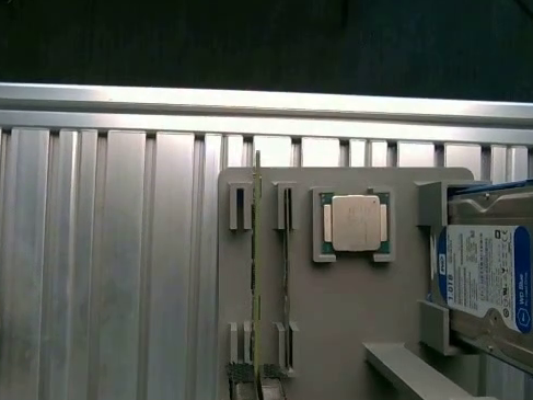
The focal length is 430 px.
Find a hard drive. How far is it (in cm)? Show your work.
Position in the image: (509, 272)
Opposite edges: (508, 185), (508, 362)
Apparent span = 362 - 185 = 177 px
True span ≈ 10.1 cm
Depth = focal length × true span / apparent span = 430 × 10.1 / 177 = 24.5 cm
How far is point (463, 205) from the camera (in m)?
0.292
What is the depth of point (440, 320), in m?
0.311
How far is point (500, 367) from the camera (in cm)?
35.6
